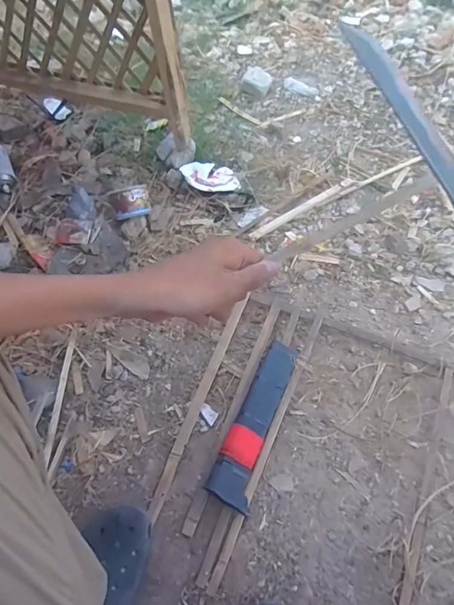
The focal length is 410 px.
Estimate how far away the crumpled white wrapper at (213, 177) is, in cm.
110.3
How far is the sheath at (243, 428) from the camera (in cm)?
72.8
